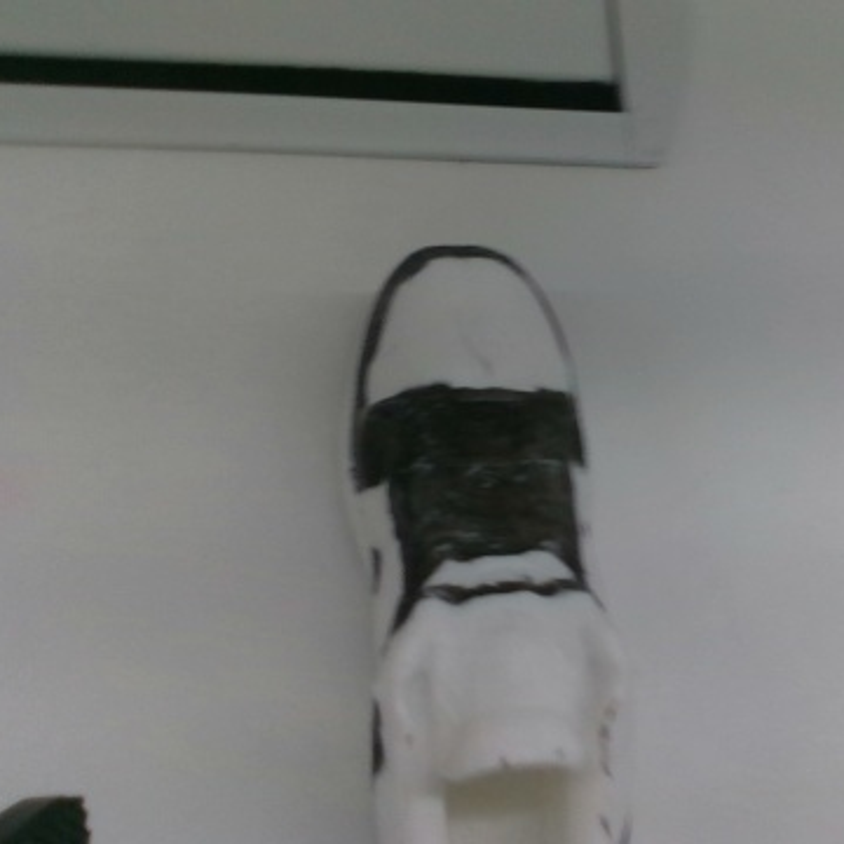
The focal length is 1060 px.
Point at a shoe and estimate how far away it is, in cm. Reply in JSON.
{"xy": [500, 657], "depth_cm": 18.8}
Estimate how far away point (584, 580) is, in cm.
20.5
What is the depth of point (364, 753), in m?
0.238
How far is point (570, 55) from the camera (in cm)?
29.2
